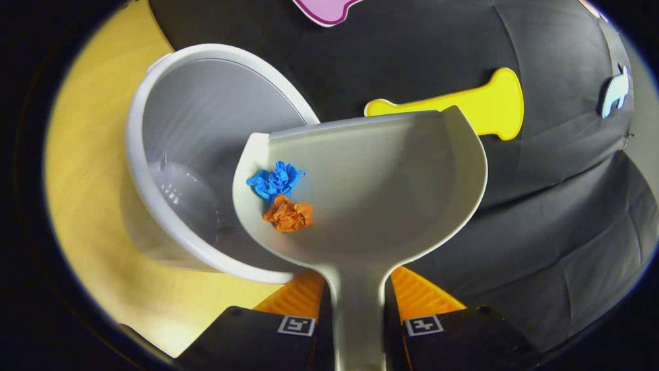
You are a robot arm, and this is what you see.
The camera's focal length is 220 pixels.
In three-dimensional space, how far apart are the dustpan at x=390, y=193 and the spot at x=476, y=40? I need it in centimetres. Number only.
27.8
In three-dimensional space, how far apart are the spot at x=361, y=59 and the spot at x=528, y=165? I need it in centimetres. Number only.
45.5
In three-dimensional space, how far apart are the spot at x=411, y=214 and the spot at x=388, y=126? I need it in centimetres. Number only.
8.4
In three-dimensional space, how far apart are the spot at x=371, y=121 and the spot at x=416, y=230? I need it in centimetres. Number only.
10.7
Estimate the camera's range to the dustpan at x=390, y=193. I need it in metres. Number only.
0.151
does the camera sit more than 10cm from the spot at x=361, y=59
yes
